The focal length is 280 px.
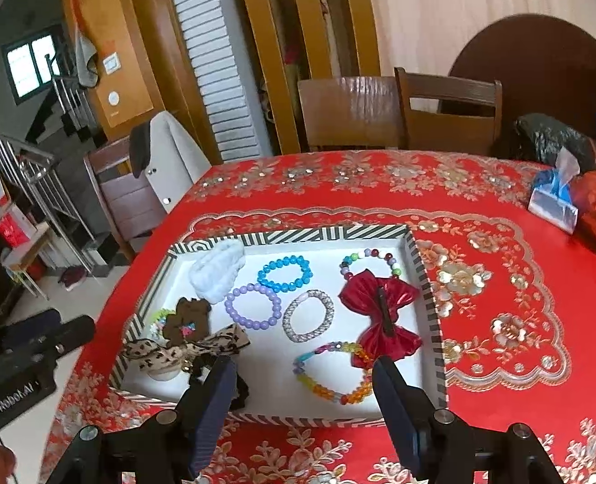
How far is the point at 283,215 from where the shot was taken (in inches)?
17.73

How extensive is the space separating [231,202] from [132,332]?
30.9 centimetres

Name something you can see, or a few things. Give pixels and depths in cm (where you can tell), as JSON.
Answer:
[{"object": "red bow clip", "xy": [382, 315], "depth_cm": 25.4}, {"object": "black scrunchie", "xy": [241, 387]}, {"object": "rainbow bracelet", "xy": [334, 374]}, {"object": "multicoloured bracelet", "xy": [369, 257]}]

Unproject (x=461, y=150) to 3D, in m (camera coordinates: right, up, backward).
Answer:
(0.563, 0.344, -0.832)

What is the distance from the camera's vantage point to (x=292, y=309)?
11.77 inches

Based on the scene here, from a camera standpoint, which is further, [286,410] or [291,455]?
[286,410]

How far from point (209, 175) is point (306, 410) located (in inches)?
23.17

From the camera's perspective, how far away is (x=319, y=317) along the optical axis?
286 millimetres

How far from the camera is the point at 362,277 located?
296 mm

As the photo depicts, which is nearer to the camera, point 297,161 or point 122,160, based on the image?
point 297,161

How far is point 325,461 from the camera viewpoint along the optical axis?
0.575 ft

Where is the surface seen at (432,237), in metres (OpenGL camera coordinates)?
(0.185, 0.011, -0.358)

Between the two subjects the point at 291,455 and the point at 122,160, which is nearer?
the point at 291,455

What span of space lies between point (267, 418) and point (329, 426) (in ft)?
0.164

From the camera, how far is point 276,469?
17.4cm

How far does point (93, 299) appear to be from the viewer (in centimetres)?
159.3

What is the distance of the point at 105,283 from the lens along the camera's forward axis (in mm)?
1699

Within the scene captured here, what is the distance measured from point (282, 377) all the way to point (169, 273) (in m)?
0.225
